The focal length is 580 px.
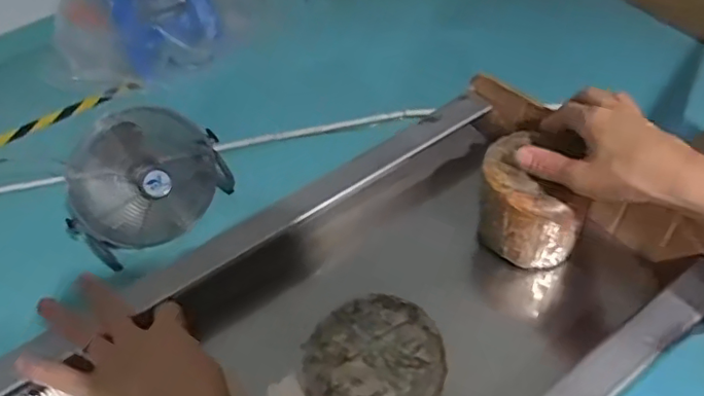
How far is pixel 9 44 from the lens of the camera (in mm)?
2410

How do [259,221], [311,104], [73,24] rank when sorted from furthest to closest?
[311,104], [73,24], [259,221]

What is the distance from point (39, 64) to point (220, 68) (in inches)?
28.00

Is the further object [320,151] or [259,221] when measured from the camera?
[320,151]

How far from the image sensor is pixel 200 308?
0.576 metres

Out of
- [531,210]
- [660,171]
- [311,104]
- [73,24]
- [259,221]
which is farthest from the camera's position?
[311,104]

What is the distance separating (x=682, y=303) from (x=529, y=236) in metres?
0.126

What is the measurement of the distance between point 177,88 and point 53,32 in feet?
1.633

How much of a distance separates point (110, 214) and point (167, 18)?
914 millimetres

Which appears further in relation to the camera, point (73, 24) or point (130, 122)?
point (73, 24)

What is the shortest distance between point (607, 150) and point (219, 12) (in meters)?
2.112

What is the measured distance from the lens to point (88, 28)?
88.39 inches

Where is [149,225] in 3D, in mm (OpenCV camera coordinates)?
(-581, 80, 1714)

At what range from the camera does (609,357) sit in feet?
1.412

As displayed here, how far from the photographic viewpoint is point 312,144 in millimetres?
2054

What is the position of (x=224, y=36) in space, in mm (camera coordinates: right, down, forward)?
(-508, -648, 2370)

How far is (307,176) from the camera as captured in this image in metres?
2.050

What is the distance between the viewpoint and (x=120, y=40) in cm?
227.5

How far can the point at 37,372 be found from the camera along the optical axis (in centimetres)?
40.6

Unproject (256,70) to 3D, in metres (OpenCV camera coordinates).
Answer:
(-0.405, -0.545, 2.519)

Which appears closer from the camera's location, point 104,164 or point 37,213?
point 104,164

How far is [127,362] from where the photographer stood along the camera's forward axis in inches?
15.77

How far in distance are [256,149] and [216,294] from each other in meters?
1.460
